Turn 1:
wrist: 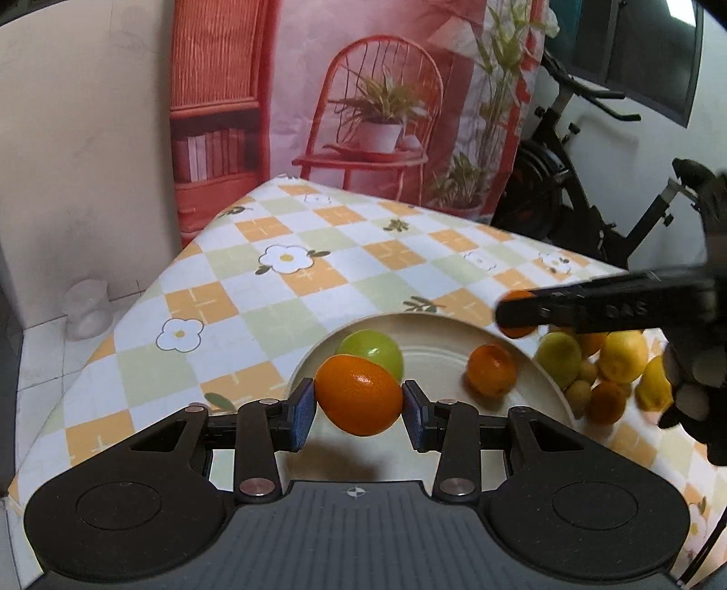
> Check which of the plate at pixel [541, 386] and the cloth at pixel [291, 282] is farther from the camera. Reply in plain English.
The cloth is further.
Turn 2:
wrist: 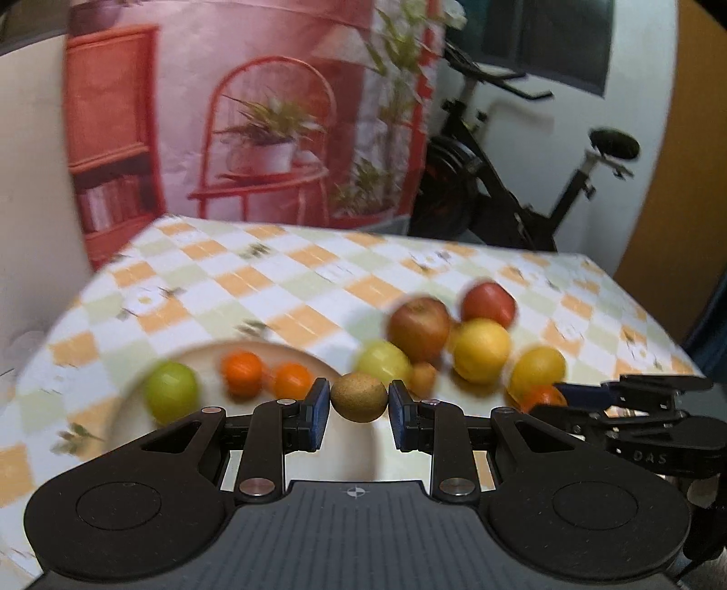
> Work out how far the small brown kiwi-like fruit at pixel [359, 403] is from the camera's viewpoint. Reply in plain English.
Looks like 149 mm.
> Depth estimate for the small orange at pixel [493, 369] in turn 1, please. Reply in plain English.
Approximately 221 mm.
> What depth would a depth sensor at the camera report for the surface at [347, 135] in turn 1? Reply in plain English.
That's 785 mm.
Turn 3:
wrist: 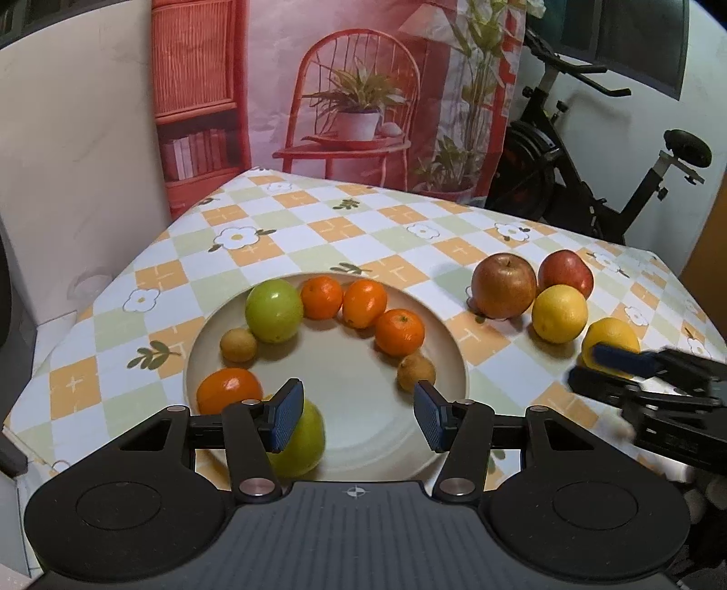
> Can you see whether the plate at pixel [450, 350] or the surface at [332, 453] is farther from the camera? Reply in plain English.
The plate at pixel [450, 350] sits farther back.
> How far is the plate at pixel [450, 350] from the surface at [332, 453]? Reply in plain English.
About 117 mm, straight-line.
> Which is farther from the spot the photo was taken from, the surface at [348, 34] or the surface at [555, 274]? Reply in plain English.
The surface at [348, 34] is the farther one.
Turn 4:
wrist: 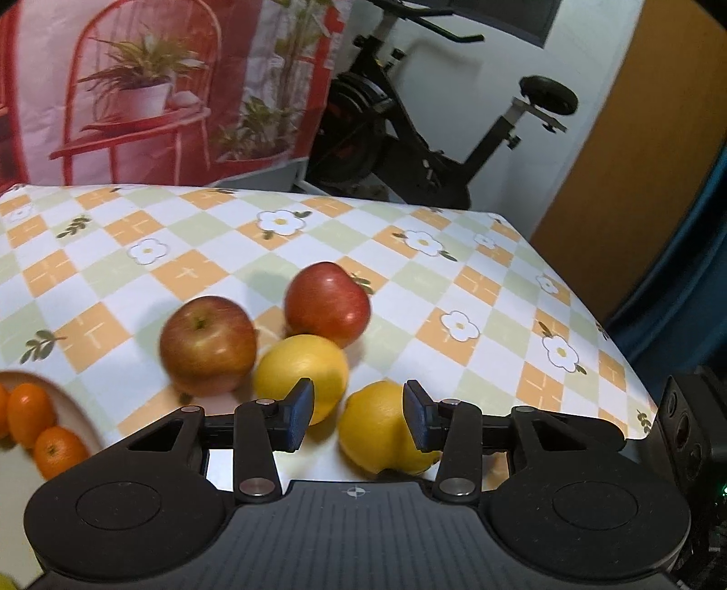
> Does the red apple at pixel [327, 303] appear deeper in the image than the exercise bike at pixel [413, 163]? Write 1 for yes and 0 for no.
0
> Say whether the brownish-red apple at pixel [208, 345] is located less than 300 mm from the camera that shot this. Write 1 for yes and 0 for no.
1
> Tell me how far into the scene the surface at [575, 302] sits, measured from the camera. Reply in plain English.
I'd estimate 438 mm.
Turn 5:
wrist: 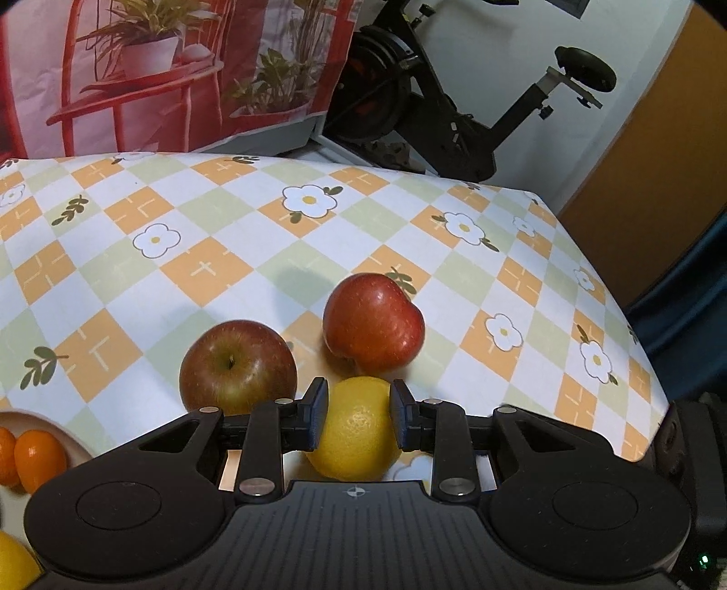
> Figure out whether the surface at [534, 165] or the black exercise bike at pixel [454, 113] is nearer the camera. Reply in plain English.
The black exercise bike at pixel [454, 113], it seems.
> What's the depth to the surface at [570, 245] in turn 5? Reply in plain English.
Roughly 452 mm from the viewpoint.
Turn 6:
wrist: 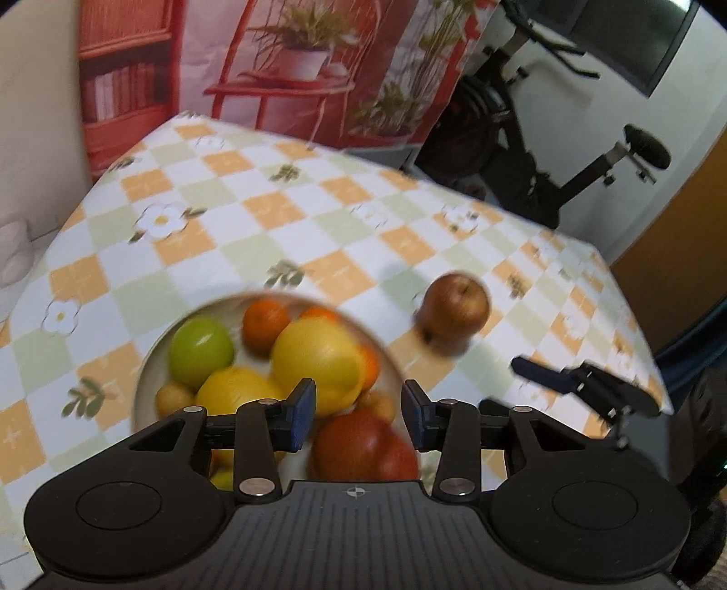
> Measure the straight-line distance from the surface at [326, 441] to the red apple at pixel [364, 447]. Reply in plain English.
roughly 22 mm
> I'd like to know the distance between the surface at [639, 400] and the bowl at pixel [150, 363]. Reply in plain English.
approx 368 mm
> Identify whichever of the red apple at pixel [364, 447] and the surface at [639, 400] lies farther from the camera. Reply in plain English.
Farther: the surface at [639, 400]
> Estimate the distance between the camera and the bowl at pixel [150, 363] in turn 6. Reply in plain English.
Somewhere near 193 mm.
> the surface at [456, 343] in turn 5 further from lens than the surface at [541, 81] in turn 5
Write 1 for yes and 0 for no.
0
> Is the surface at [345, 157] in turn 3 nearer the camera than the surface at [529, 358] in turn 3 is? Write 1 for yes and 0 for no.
0
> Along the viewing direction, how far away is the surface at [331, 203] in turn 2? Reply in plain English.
1107 mm.
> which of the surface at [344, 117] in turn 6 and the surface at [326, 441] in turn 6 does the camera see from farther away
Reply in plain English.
The surface at [344, 117] in turn 6 sits farther back.
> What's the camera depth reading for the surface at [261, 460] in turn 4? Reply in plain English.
That's 71 mm.
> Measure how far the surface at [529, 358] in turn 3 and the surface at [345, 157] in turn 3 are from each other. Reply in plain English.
Roughly 807 mm.
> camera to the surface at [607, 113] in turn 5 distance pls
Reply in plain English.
I'd estimate 852 mm.
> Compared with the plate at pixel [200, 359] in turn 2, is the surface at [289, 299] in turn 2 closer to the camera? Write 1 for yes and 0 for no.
0
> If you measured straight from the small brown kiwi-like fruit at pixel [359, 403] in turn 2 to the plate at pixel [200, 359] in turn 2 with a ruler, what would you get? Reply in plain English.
Approximately 174 mm.
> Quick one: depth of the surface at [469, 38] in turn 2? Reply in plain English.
Estimated at 1338 mm.
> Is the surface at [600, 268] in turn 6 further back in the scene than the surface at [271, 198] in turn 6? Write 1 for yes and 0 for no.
1
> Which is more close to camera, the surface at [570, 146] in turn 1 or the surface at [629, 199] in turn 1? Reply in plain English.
The surface at [629, 199] in turn 1, by the look of it.
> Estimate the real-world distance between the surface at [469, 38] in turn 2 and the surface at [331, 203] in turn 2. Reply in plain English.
~1324 mm
